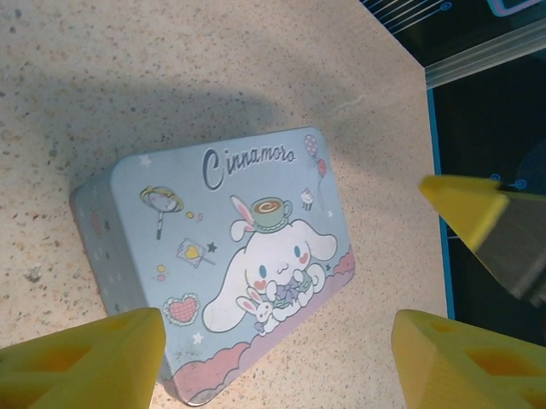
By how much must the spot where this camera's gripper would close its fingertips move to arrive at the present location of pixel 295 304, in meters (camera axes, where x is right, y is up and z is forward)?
(0.014, -0.033, 0.128)

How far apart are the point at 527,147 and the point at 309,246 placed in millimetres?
601

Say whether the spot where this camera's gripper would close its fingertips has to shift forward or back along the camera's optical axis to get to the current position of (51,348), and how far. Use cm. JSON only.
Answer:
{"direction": "back", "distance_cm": 2.4}

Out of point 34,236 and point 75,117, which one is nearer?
point 34,236

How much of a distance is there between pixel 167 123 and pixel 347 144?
0.257 m

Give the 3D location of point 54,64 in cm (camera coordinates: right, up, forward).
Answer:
(-13.6, 8.7, 20.4)

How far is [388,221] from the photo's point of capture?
1.617 ft

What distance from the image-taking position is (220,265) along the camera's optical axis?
0.182 m

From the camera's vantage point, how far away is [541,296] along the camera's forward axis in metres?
0.181

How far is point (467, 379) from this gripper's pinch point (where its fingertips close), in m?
0.048

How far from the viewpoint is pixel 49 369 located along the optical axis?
6.8 cm

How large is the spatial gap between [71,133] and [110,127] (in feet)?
0.082

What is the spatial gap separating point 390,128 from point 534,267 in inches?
15.73

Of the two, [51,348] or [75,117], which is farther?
[75,117]

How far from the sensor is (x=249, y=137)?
0.686 feet

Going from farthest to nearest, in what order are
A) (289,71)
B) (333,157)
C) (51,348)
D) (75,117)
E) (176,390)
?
(333,157), (289,71), (75,117), (176,390), (51,348)

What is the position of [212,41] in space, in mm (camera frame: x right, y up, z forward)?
(-55, 147, 297)

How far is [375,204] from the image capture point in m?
0.472

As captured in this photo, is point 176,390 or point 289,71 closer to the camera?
point 176,390

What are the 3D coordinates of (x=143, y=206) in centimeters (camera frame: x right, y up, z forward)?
(-6.1, -0.1, 15.6)

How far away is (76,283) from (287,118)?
25.0 centimetres

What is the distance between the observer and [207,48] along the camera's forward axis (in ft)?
0.960

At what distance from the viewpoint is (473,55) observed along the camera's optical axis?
0.672 meters

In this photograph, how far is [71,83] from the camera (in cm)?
21.0

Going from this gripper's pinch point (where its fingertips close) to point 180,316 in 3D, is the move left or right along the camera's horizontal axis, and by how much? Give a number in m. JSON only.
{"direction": "left", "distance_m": 0.047}

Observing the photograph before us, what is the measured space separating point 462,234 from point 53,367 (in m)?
0.200

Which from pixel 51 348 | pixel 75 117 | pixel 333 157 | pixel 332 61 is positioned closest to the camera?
pixel 51 348
